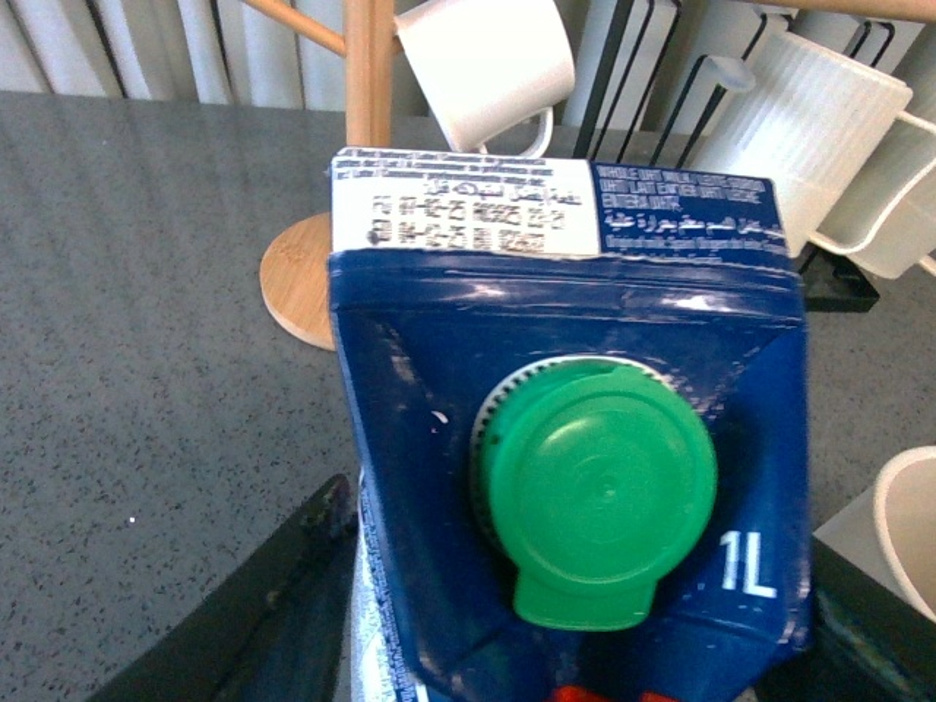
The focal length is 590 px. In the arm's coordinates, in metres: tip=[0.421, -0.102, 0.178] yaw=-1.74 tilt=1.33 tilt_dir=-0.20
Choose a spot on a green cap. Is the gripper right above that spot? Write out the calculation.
Green cap: at (593, 490)
Where the gripper would land: (519, 482)
Offset right in the image ≈ 0.001 m
Offset up in the image ≈ -0.021 m
Image right, in the arm's axes = (cos(yaw), sin(yaw)) = (cos(-1.74), sin(-1.74)) = (-0.168, -0.986)
Image up, in the arm's axes = (-sin(yaw), cos(yaw)) = (0.986, -0.168)
Move = offset right × image right + offset up × image up = 0.001 × (-0.168, -0.986) + (-0.021) × (0.986, -0.168) = (-0.021, 0.003) m
Goal = tip + move = (0.421, -0.102) + (-0.021, 0.003) = (0.400, -0.099) m
Distance to move = √((-0.021)² + 0.003²) = 0.021 m
Lined up (within 0.02 m)? 0.021 ≥ 0.02, so no
